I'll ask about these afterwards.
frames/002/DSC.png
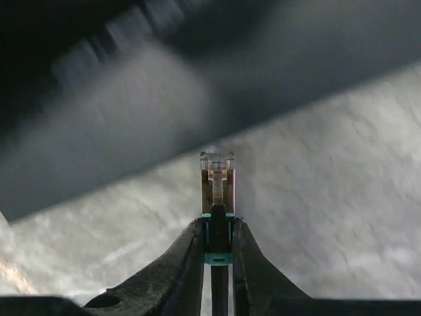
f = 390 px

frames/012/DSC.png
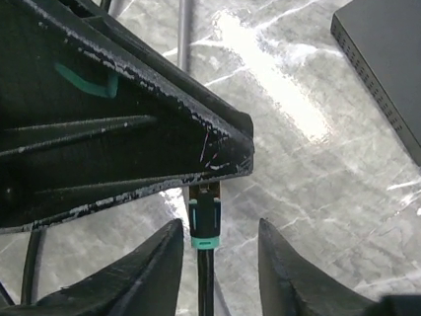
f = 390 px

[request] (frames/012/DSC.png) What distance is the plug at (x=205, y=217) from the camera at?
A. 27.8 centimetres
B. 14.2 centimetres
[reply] B. 14.2 centimetres
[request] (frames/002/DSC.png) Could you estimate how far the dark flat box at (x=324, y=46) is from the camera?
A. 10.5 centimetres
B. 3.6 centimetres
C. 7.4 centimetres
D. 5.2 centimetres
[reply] A. 10.5 centimetres
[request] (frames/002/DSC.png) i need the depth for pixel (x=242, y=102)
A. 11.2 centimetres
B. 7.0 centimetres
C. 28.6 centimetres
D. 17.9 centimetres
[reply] A. 11.2 centimetres
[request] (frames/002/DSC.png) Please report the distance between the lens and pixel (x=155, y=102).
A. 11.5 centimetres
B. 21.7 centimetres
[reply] A. 11.5 centimetres
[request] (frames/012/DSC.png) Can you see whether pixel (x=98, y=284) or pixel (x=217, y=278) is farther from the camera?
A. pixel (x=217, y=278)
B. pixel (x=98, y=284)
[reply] A. pixel (x=217, y=278)
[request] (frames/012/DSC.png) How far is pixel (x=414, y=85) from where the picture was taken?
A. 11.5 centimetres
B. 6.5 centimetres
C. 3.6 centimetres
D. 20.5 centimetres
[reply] D. 20.5 centimetres
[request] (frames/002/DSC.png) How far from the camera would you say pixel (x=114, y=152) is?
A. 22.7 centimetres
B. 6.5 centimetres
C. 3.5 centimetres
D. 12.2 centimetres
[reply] D. 12.2 centimetres
